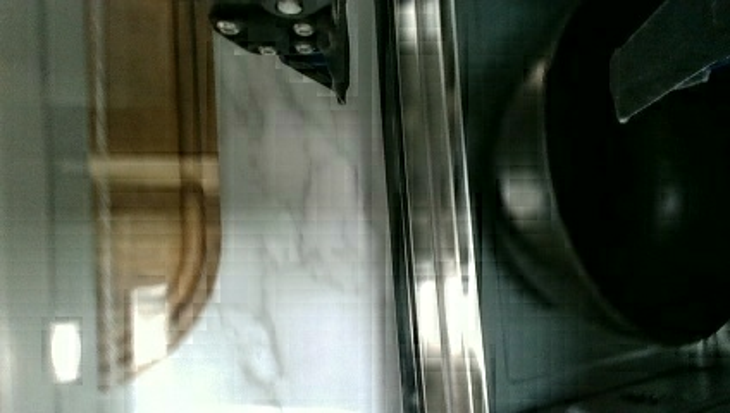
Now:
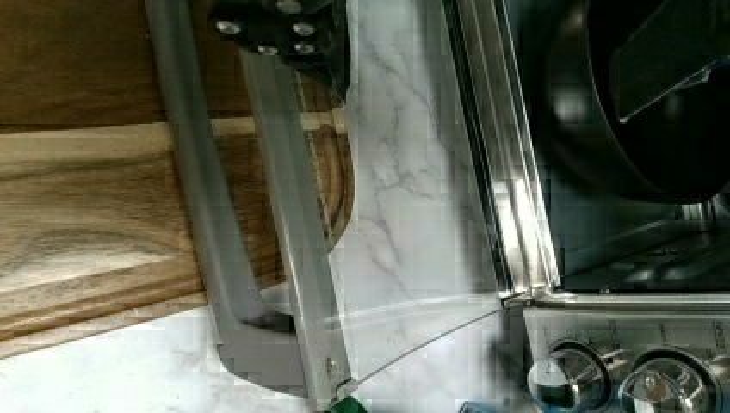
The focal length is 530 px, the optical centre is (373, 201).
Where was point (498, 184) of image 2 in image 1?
[424, 285]
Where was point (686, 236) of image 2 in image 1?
[675, 374]
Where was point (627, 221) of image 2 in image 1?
[600, 346]
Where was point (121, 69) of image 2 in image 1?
out of view
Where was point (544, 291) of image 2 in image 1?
out of view
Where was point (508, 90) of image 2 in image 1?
[448, 165]
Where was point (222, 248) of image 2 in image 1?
out of view
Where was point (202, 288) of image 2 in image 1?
out of view
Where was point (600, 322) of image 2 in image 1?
out of view
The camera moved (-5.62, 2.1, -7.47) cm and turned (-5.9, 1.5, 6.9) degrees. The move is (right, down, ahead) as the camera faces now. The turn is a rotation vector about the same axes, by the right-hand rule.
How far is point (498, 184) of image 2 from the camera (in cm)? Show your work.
Same point in image 1: (424, 285)
Lens distortion: small
Without the rotation = (424, 285) rotated by (5.9, -1.5, -6.9) degrees = (416, 224)
Disparity in x = 416 − 498 = -82 px
Pixels from centre = 416 − 373 = 43 px
Depth = (focal length × move right − pixels from centre × move ahead) ÷ disparity = (530 × (-5.62) − 43 × (-7.47)) ÷ (-82) = (-2978.6 − (-321.21)) ÷ (-82) = -2657.39 ÷ (-82) = 32.4 cm
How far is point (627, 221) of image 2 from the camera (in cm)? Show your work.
Same point in image 1: (600, 346)
Lens distortion: small
Without the rotation = (600, 346) rotated by (5.9, -1.5, -6.9) degrees = (592, 261)
Disparity in y = 261 − 221 = 40 px
Pixels from centre = 261 − 201 = 60 px
Depth = (focal length × move down − pixels from centre × move ahead) ÷ disparity = (530 × 2.1 − 60 × (-7.47)) ÷ 40 = (1113 − (-448.2)) ÷ 40 = 1561.2 ÷ 40 = 39.0 cm
